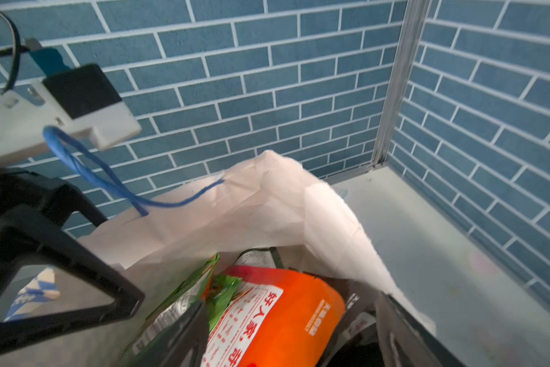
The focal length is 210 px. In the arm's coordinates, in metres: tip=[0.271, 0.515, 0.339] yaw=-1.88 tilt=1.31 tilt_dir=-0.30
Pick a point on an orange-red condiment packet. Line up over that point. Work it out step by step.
Orange-red condiment packet: at (277, 326)
Where the gripper would land: below the image
Offset right in the image ≈ -0.011 m
Offset up in the image ≈ 0.020 m
Image right, in the arm's axes = (cos(yaw), sin(yaw)) = (cos(-1.88), sin(-1.88)) = (-0.304, -0.953)
Image up, in the arm's axes = (-sin(yaw), cos(yaw)) = (0.953, -0.304)
Move = offset right · image right + offset up · image up = -0.011 · (-0.304, -0.953) + 0.020 · (0.953, -0.304) = (0.022, 0.004) m
Goal = tip + move = (0.271, 0.515) + (0.022, 0.004) = (0.293, 0.519) m
Length of the move = √(0.022² + 0.004²) = 0.022 m
Lined up before moving (within 0.02 m)? 0.022 ≥ 0.02, so no
